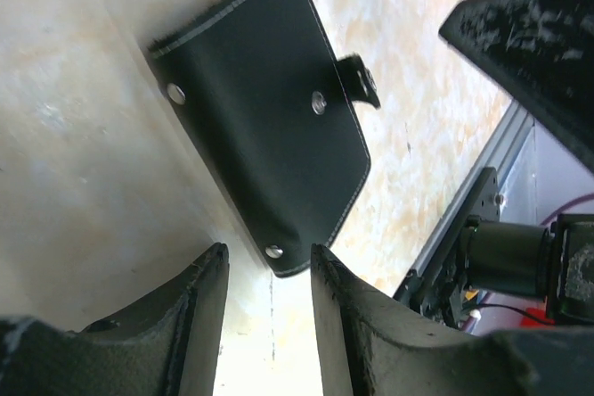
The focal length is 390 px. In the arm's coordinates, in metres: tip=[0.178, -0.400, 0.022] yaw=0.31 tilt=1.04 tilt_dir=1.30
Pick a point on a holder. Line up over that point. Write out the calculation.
Holder: at (264, 123)
Where the gripper would land: (238, 247)
Gap right in the image ~ -0.003 m
Gap up in the image ~ 0.049 m
Image right, in the arm's axes = (cos(yaw), sin(yaw)) = (cos(0.31), sin(0.31)) = (0.952, 0.305)
Image up, in the arm's axes = (-sin(yaw), cos(yaw)) = (-0.305, 0.952)
Move = gap right * image right + gap up * image up = -0.003 * (0.952, 0.305) + 0.049 * (-0.305, 0.952) = (-0.018, 0.046) m
Goal = tip + move = (0.178, -0.400) + (-0.018, 0.046) = (0.160, -0.354) m
Length of the move = sqrt((-0.018)**2 + 0.046**2) = 0.049 m
Already lined up (within 0.02 m)? 0.049 >= 0.02, so no
